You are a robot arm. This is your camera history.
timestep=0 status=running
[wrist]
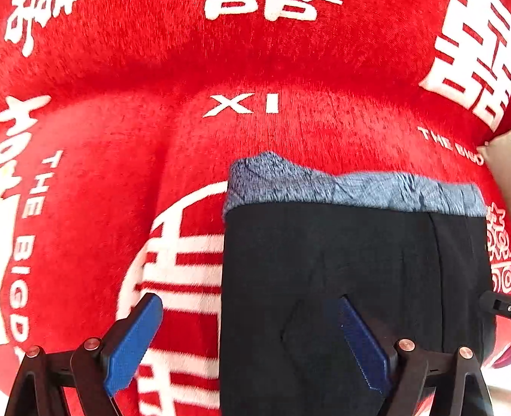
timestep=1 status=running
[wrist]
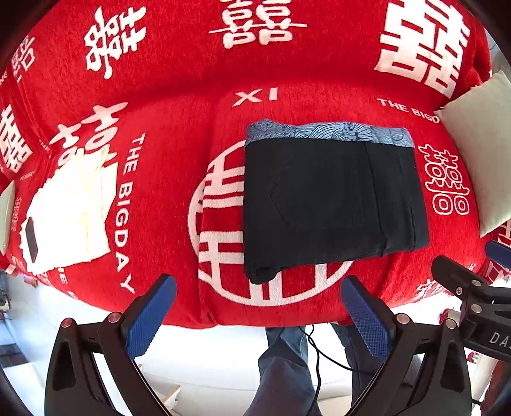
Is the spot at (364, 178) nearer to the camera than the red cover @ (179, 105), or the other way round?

The spot at (364, 178).

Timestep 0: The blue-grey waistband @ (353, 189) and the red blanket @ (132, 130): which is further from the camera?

The red blanket.

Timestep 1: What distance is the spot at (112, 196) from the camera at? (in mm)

Approximately 327 millimetres.

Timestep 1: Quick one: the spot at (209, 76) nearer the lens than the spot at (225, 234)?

No.

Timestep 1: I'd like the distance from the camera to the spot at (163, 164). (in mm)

Approximately 353 millimetres.

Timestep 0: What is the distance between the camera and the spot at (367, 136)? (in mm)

Approximately 280 millimetres.

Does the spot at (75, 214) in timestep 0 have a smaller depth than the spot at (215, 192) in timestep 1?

Yes.

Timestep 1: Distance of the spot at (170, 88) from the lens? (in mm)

Approximately 386 millimetres.

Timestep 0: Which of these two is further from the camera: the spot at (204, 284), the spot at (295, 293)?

The spot at (204, 284).

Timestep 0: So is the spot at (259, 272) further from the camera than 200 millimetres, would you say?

No.

